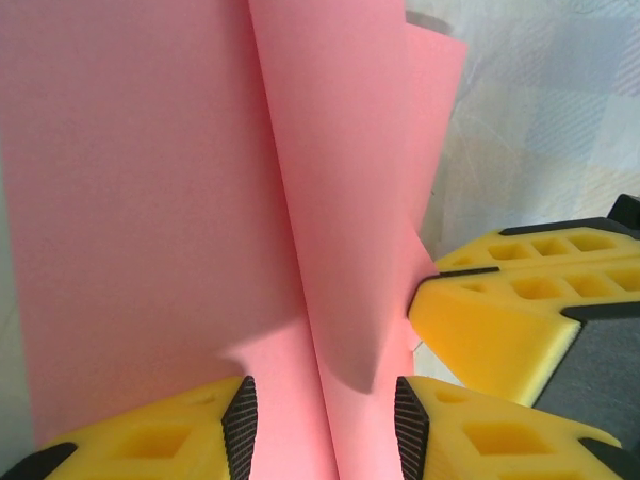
How far do you reckon point (622,128) is from point (388,71) (centimeters)? No need to be exact. Just the number.

29

depth check: point (550,9) vs point (151,67), which is farther

point (550,9)

If I'm looking through this camera, how far away is point (635,278) (centimeters)? No need to be exact. Just the number.

10

I want the one farther from the camera, point (622,128) or point (133,286).

point (622,128)

Can you tell how far point (388,71) is from the camera (centimeters)? No need to be exact. Just the number.

8

